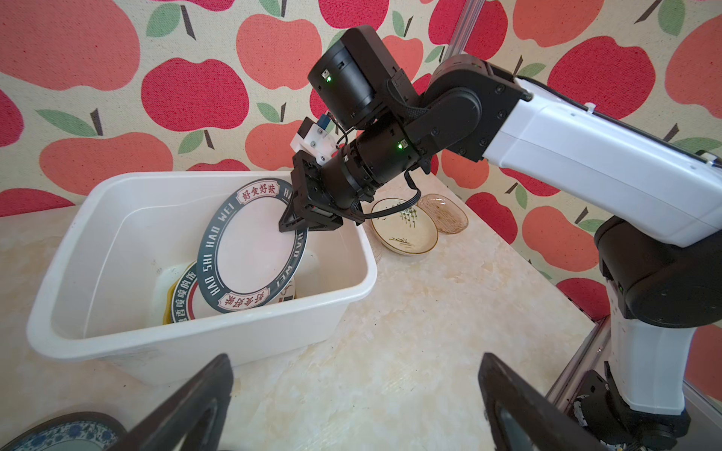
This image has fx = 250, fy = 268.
[request] Can you tell me the distance from the gripper's fingers to the white plastic bin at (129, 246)? Reply in plain English.
[reply] Straight-line range from the fingertips to the white plastic bin: 42 centimetres.
[request] In the direction the gripper is pointing, how far off is the blue flowered plate at (84, 431)? Reply in plain English.
[reply] Measured along the approach axis, the fingertips are short of the blue flowered plate at (84, 431) by 10 centimetres.
[request] In this wrist-cam shot, is the blue flowered plate at (84, 431) on the left or the right side of the fingers? Reply in plain English.
[reply] With respect to the fingers, the blue flowered plate at (84, 431) is located on the left.
[request] What is the up/down distance the TCP must travel in the tool frame to align with the blue flowered plate at (84, 431)? Reply in plain English.
[reply] In the eye-in-hand camera, the up/down gap between the gripper's aim and the blue flowered plate at (84, 431) is 25 centimetres down.
